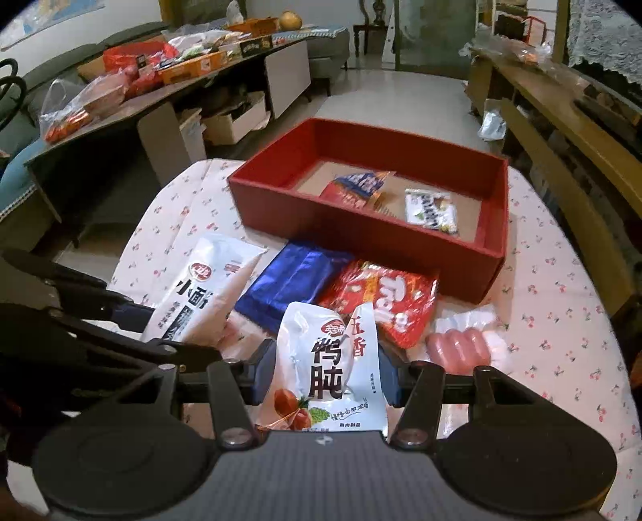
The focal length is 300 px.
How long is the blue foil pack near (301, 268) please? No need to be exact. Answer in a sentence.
Physically, the blue foil pack near (301, 268) is about 10 centimetres in length.

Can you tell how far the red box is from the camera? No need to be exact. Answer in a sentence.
From where the picture was taken, the red box is about 30 centimetres away.

